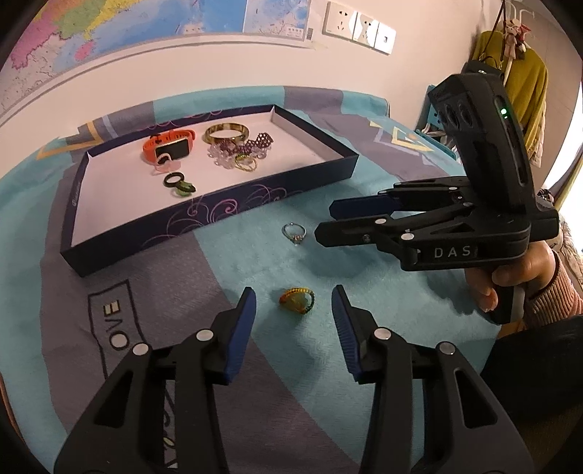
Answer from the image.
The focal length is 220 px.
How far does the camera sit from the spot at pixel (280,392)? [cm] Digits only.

10.2

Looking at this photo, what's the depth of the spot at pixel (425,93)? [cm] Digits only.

65.0

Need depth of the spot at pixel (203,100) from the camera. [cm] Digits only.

31.3

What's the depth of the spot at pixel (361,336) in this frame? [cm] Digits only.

7.7

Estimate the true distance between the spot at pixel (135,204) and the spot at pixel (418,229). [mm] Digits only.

227

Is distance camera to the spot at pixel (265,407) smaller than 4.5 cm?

No

